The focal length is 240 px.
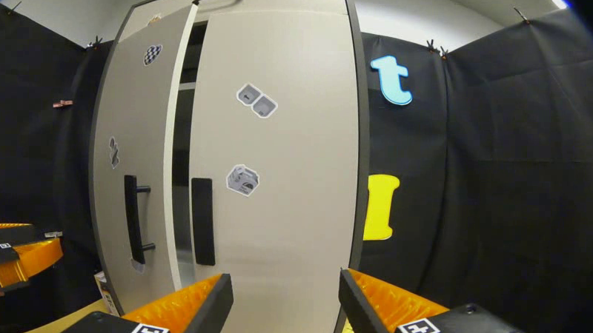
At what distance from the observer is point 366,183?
33.4 centimetres

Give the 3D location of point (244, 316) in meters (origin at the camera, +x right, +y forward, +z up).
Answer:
(-0.087, 0.335, -0.303)

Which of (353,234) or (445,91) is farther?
(445,91)

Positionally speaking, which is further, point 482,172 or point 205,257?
point 482,172

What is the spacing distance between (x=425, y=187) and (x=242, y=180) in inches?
36.06

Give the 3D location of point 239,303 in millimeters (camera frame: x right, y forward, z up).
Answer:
(-94, 334, -266)

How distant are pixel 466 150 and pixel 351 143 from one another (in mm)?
852

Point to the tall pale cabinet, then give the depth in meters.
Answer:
(278, 193), 0.333 meters

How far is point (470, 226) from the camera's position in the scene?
30.85 inches

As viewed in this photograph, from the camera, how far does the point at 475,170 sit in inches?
31.41

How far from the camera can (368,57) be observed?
0.952 meters

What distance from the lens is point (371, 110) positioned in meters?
0.931

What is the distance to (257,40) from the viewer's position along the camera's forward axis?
1.124ft

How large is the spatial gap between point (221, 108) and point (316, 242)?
0.885 feet

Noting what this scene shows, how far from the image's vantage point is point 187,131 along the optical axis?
339 millimetres

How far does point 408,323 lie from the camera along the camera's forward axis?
0.213ft

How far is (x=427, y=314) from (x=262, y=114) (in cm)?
32.6

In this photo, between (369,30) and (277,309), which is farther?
(369,30)
